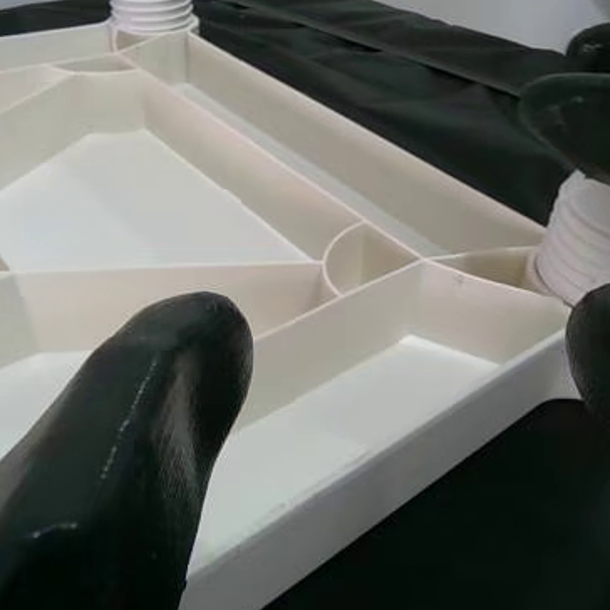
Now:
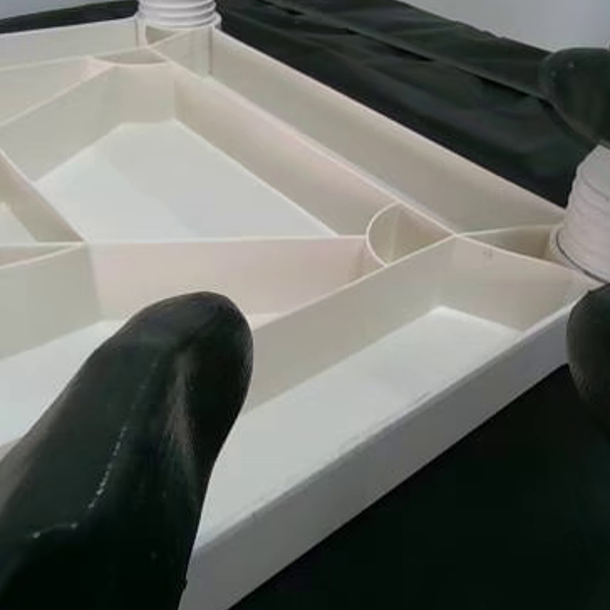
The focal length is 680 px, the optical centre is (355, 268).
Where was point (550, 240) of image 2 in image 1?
[528, 265]
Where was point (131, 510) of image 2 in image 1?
on the gripper
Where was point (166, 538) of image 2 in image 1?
on the gripper
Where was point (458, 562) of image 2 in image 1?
out of view
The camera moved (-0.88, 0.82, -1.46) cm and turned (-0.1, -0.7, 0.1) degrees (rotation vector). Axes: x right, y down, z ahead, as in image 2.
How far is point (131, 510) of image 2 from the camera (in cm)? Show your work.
Same point in image 1: it moves with the camera, so can't triangulate
Estimated depth ≈ 6.0 cm
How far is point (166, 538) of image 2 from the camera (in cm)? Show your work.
Same point in image 1: it moves with the camera, so can't triangulate
Estimated depth ≈ 6.7 cm
